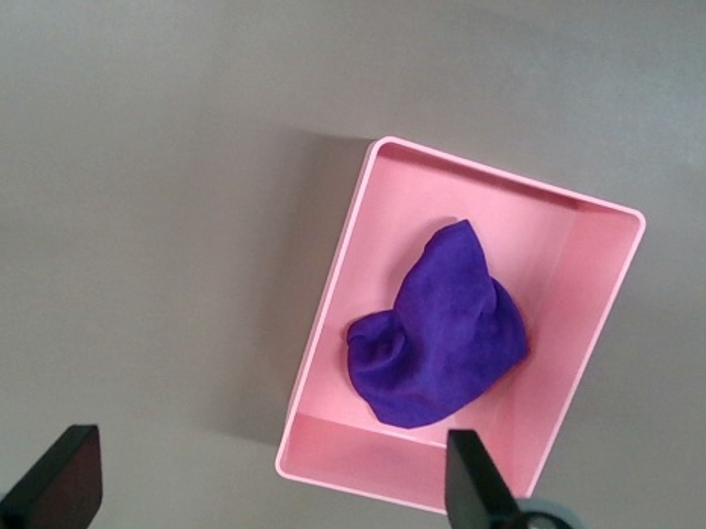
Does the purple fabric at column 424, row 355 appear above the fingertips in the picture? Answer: Yes.
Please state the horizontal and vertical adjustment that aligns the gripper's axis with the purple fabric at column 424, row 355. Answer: You'd move 5 in to the right and 5 in down.
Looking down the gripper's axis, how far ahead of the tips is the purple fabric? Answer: 16 in from the fingertips.
